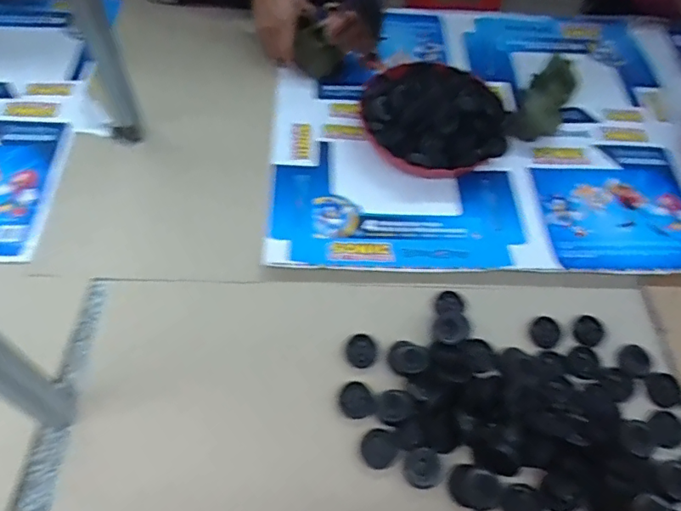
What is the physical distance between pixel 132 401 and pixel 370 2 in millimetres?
722

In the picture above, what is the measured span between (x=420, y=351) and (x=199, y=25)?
821 mm

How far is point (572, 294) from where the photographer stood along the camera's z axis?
73.0cm

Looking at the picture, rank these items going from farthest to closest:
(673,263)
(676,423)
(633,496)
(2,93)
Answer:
(2,93), (673,263), (676,423), (633,496)

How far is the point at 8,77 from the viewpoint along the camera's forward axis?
91.7cm

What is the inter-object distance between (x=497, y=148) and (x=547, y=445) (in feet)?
1.480

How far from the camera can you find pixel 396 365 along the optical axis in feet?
2.133

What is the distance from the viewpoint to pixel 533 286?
2.413 ft

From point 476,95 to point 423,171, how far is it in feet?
0.561

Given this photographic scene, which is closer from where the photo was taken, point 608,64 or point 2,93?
point 2,93

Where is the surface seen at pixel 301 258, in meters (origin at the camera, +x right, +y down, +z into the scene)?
(-0.056, 0.004, 0.747)

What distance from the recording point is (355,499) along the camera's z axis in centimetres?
58.5

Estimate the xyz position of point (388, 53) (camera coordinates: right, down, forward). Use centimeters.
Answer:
(10.0, -42.2, 110.0)

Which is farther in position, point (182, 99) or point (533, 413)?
point (182, 99)

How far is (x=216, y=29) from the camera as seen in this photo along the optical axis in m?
1.071

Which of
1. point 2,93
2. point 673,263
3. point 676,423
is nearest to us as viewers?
point 676,423

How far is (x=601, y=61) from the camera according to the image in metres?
1.071

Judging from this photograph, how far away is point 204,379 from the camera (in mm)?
654

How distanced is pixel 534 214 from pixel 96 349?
65.8 cm

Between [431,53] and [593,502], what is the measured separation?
826 mm

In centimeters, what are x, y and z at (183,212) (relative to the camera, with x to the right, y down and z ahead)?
(-29.8, -8.2, 100.4)

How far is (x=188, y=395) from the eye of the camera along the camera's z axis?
646mm

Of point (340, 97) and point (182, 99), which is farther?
point (182, 99)
